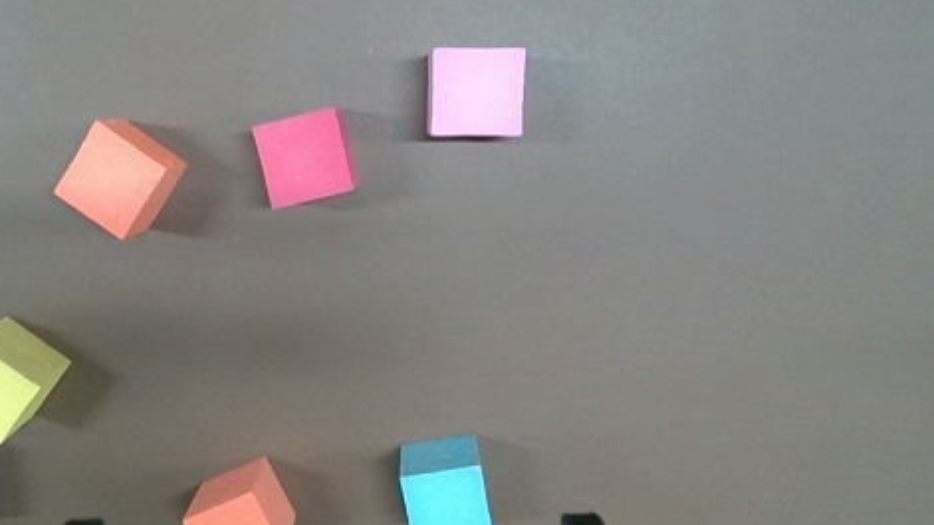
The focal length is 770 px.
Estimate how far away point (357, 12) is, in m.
0.568
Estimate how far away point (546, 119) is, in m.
0.577
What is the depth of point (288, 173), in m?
0.531
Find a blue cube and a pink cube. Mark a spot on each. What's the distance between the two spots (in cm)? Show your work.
Blue cube: pixel (443, 470), depth: about 56.7 cm
Pink cube: pixel (476, 84), depth: about 51.8 cm
Difference in the image plane: about 27.6 cm
Depth difference = 56.7 - 51.8 = 4.9 cm
Straight-line distance = sqrt(difference in the image plane^2 + depth difference^2) = sqrt(27.6^2 + 4.9^2) = 28.0 cm
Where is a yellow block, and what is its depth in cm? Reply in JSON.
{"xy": [6, 371], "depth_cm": 55.9}
